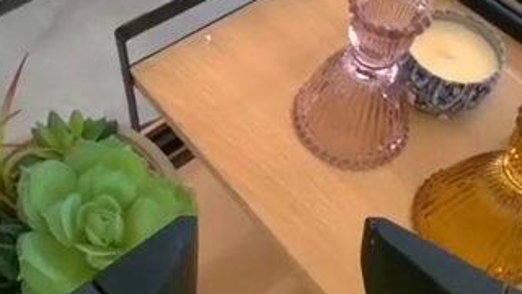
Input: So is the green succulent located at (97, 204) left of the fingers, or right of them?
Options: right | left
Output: left
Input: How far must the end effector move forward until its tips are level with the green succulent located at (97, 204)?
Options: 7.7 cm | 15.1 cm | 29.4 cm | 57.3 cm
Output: 15.1 cm
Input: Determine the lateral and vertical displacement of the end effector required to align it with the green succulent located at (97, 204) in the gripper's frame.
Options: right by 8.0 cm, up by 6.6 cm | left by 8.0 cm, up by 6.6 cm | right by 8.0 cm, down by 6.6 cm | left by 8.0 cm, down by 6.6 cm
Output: left by 8.0 cm, down by 6.6 cm
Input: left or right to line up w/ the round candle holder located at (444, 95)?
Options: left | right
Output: right
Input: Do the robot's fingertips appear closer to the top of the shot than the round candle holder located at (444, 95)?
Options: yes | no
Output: no
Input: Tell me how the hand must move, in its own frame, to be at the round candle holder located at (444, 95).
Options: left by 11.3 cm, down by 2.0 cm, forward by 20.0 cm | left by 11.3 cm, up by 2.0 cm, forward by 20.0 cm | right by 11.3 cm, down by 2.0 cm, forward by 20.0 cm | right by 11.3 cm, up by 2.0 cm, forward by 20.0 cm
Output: right by 11.3 cm, down by 2.0 cm, forward by 20.0 cm
